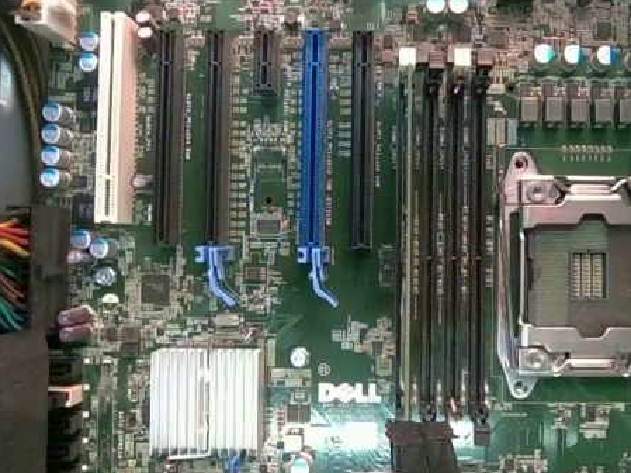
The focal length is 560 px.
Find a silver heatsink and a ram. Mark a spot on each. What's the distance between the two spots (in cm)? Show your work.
Silver heatsink: at (205, 397), depth ≈ 22.5 cm
Ram: at (408, 235), depth ≈ 23.4 cm
Gap across the image ≈ 10.6 cm
Depth gap = 23.4 − 22.5 = 0.9 cm
Straight-line distance = √(gap across the image² + depth gap²) = √(10.6² + 0.9²) = 10.6 cm
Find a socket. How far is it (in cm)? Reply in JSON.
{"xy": [592, 261], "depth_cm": 23.5}
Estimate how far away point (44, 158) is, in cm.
22.8
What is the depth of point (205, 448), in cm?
22.4
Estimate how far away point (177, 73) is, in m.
0.23
